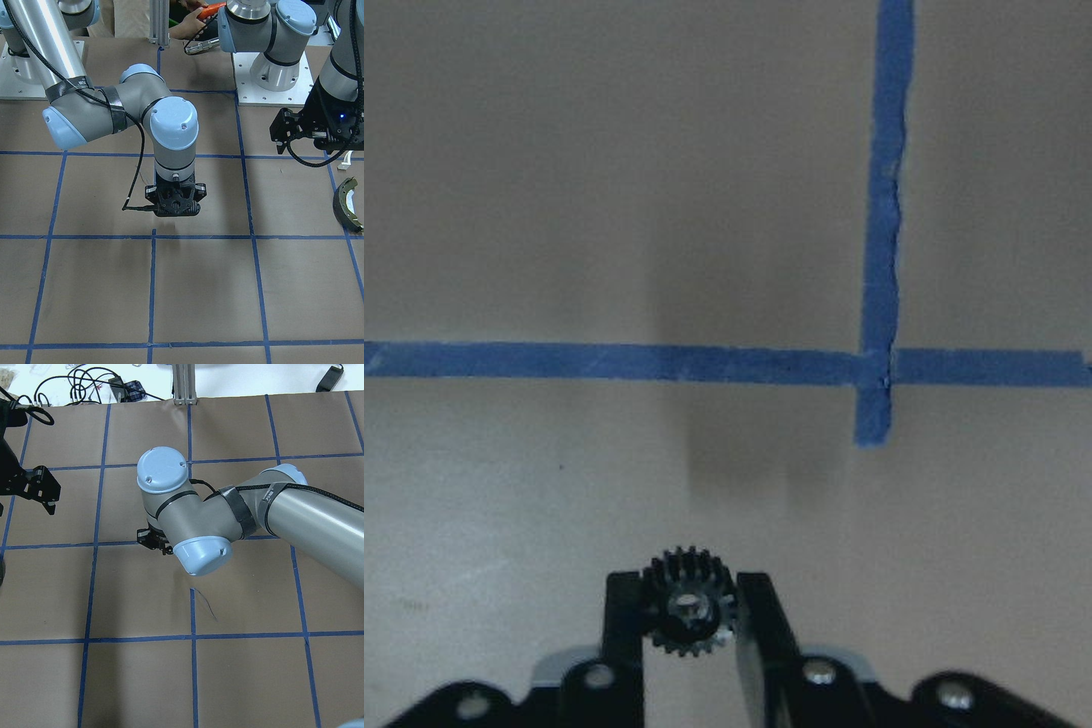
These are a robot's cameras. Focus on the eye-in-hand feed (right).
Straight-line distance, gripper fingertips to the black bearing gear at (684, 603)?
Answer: About 0.5 cm.
